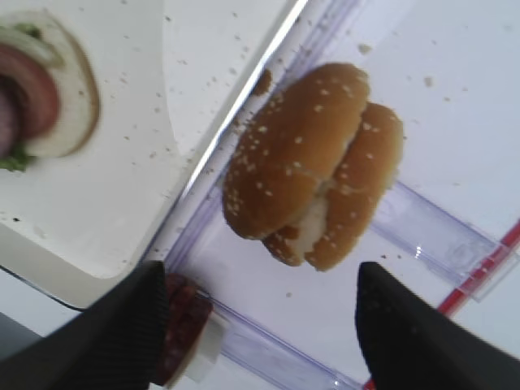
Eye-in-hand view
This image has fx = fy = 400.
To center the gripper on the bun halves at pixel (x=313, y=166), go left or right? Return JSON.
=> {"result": "right"}
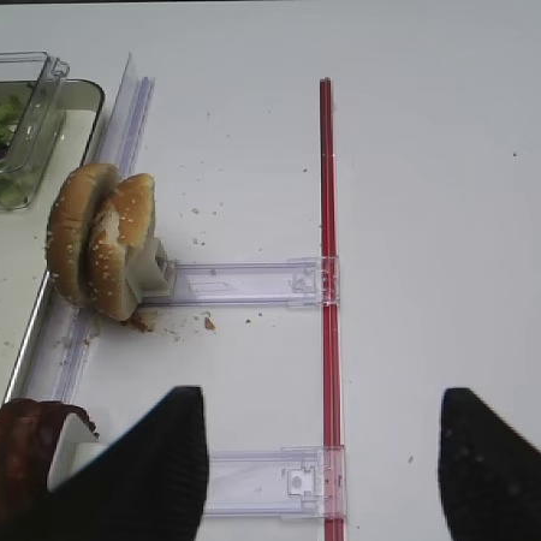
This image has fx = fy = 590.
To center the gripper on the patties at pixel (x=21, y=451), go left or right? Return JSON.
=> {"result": "left"}
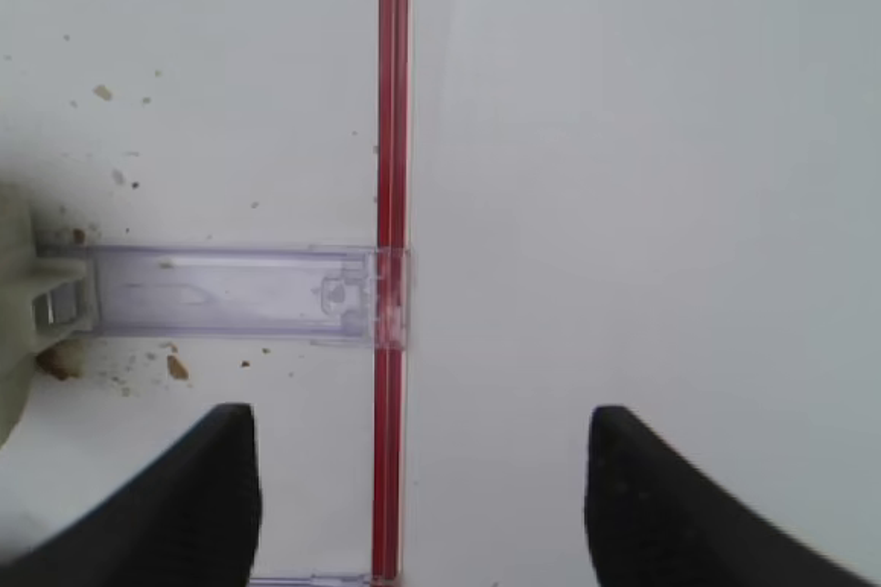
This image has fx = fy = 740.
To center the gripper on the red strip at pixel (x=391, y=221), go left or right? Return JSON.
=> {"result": "left"}
